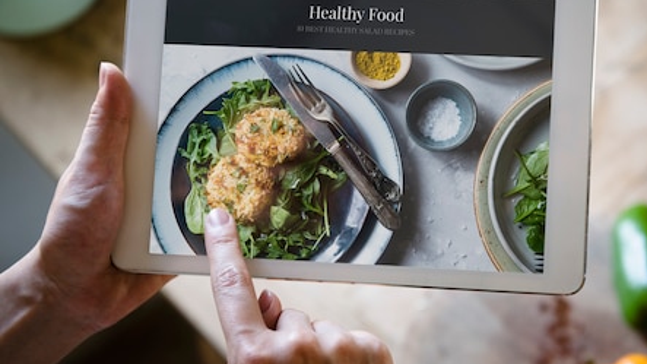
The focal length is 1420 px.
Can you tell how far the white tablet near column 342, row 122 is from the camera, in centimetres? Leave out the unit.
82.7
